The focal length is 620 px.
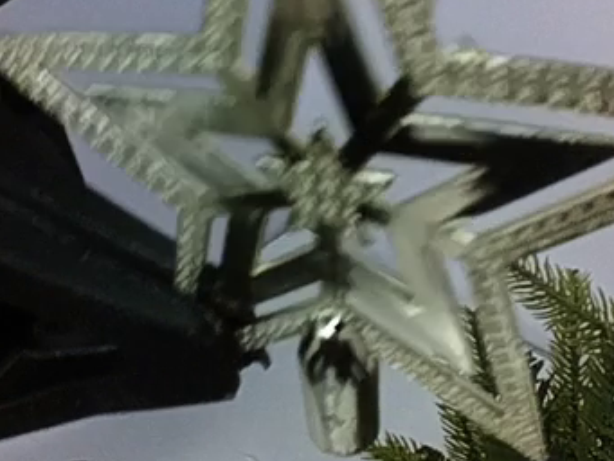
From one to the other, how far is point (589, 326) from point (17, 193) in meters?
0.173

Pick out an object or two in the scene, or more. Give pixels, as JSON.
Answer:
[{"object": "star", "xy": [346, 155]}]

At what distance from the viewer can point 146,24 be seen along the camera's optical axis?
22.63 inches

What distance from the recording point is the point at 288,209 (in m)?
0.084

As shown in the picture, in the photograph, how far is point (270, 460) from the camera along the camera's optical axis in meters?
0.577

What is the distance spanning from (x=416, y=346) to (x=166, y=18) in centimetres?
57.8

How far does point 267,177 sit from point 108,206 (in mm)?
28

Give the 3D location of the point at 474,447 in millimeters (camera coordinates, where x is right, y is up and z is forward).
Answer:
(61, -80, 213)

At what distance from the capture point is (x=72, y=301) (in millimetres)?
82

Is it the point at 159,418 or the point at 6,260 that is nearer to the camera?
the point at 6,260

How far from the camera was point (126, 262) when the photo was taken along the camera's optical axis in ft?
0.288

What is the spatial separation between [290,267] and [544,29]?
1.616ft

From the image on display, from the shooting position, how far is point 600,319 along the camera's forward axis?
0.185 meters

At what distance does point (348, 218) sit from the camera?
0.084 meters

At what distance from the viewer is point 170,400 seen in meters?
0.090

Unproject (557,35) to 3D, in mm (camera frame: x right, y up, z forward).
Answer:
(218, 167, 488)

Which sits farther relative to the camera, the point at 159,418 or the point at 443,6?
the point at 159,418
